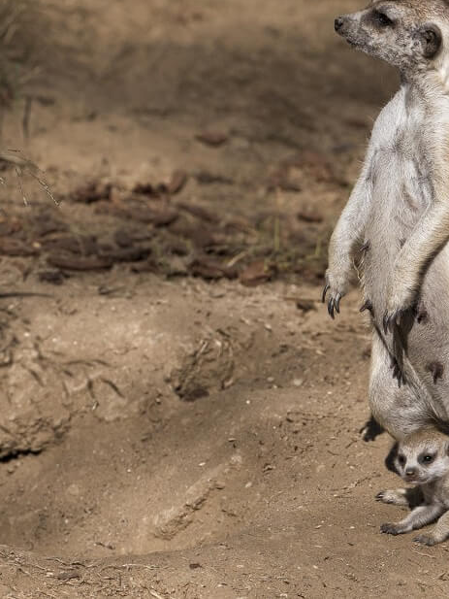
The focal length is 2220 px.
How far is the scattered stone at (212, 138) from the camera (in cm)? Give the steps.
Edges: (194, 137), (230, 137)
Actual size ≈ 20.6 cm
Size in pixels = 230 - 194 = 36 px
Depth = focal length * actual size / size in pixels = 2220 * 20.6 / 36 = 1270.3 cm
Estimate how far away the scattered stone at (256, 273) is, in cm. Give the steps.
Edges: (239, 281), (271, 270)
Actual size ≈ 16.0 cm
Size in pixels = sqrt((271 - 239)^2 + (281 - 270)^2) = 34 px
Depth = focal length * actual size / size in pixels = 2220 * 16.0 / 34 = 1044.7 cm
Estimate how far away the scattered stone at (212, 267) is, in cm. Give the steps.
Edges: (189, 263), (237, 276)
Actual size ≈ 23.9 cm
Size in pixels = sqrt((237 - 189)^2 + (276 - 263)^2) = 50 px
Depth = focal length * actual size / size in pixels = 2220 * 23.9 / 50 = 1061.2 cm
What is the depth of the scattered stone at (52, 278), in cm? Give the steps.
Edges: (38, 276), (67, 276)
Actual size ≈ 12.9 cm
Size in pixels = 67 - 38 = 29 px
Depth = focal length * actual size / size in pixels = 2220 * 12.9 / 29 = 987.5 cm
